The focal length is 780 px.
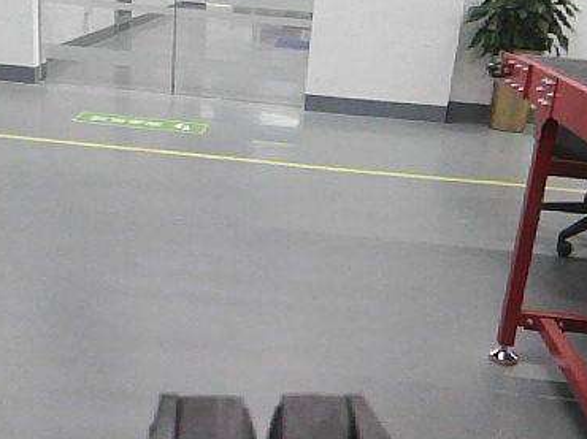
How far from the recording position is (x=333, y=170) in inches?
154.30

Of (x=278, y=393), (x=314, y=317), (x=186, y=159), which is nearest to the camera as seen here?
(x=278, y=393)

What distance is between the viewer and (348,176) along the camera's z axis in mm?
3816

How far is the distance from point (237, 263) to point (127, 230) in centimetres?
47.8

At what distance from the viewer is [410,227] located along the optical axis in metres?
3.182

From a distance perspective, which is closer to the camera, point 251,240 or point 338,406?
point 338,406

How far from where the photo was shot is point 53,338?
2.033 metres

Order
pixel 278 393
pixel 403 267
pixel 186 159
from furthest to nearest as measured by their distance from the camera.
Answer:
pixel 186 159, pixel 403 267, pixel 278 393

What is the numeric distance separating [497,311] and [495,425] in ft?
2.206

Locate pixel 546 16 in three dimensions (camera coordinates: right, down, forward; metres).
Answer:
(1.558, -1.253, 4.955)

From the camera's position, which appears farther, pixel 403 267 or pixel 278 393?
pixel 403 267

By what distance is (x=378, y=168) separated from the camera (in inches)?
158.72

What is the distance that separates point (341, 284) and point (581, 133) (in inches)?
40.18

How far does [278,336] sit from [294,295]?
11.33 inches

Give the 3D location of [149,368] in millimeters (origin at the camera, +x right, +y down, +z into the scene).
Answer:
(-360, 376, 1938)

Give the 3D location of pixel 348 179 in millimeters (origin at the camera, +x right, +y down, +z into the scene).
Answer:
(264, -190, 3785)

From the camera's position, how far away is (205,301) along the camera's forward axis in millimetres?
2332

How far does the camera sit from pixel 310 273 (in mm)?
2621

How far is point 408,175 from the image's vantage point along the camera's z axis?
3949 mm

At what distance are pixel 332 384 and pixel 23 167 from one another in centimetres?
213.7

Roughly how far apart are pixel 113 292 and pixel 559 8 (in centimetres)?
399.7

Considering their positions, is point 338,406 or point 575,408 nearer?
point 338,406

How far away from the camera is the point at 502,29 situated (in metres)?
5.043
